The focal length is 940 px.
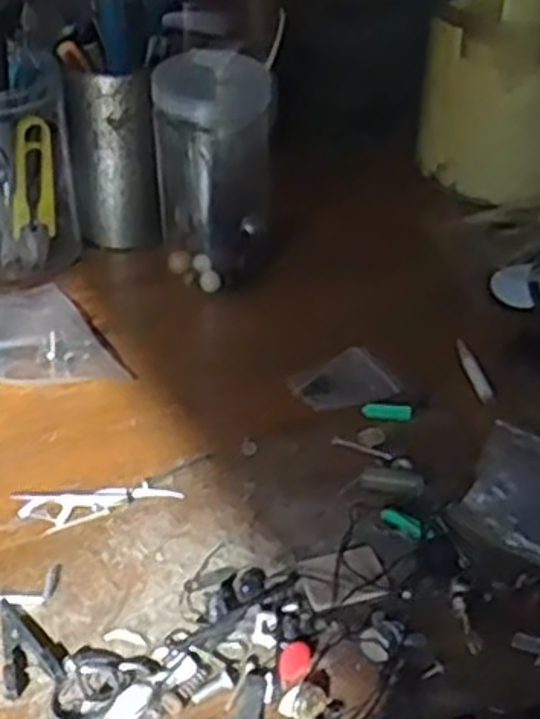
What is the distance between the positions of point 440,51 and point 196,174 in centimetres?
19.1

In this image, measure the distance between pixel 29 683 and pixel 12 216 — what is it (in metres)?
0.297

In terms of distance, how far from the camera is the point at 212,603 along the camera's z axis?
1.230 ft

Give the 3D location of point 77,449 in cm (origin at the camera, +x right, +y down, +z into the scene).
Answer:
(-9.7, 4.6, 47.0)

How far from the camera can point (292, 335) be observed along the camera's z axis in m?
0.544

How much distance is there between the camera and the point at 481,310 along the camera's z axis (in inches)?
21.64

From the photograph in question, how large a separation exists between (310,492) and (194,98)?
0.233m

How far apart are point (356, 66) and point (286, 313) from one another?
0.281 m

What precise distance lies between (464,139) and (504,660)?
37.9 centimetres

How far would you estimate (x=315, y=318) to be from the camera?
1.816 feet

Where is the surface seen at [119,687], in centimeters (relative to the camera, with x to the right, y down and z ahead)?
(-5.8, 12.7, 35.4)

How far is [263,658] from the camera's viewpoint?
0.372 meters

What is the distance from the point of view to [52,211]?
568 millimetres

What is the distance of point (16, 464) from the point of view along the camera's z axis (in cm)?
46.2

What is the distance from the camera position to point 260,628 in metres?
0.377

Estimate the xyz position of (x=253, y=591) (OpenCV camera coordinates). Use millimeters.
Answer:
(-7, 98, 392)

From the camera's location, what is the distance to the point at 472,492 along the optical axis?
1.422 ft

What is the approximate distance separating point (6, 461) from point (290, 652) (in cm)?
18.3
